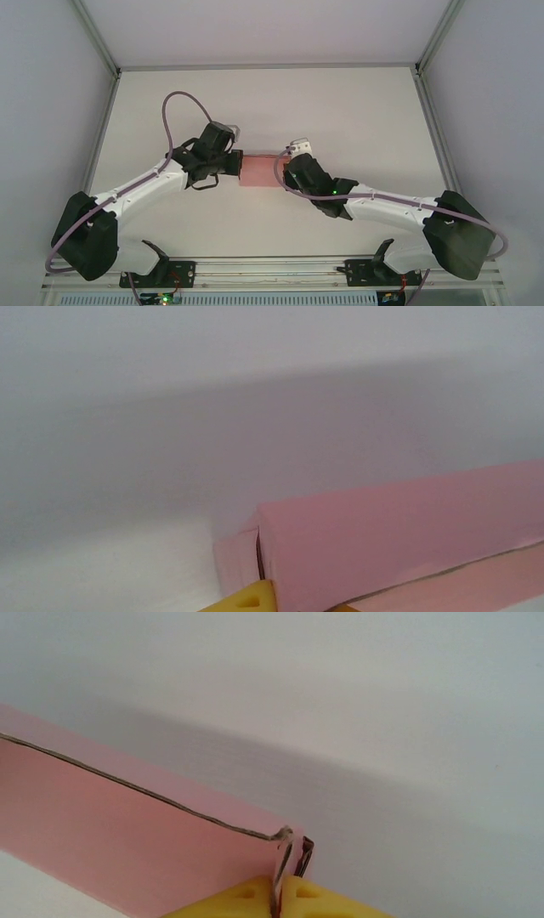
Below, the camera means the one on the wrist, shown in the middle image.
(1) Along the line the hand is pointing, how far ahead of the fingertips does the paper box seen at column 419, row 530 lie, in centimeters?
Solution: I'd say 1.4 centimeters.
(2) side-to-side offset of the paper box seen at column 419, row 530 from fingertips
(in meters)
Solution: 0.037 meters to the right.
